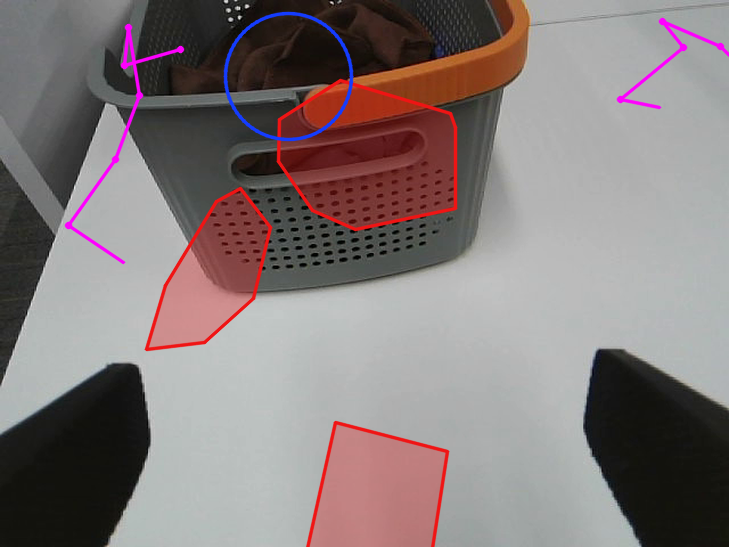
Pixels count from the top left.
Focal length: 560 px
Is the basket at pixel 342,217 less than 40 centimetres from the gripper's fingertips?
yes
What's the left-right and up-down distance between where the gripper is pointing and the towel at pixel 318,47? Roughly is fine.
3 centimetres to the left / 6 centimetres up
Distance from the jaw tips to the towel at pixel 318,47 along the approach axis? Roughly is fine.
~41 centimetres
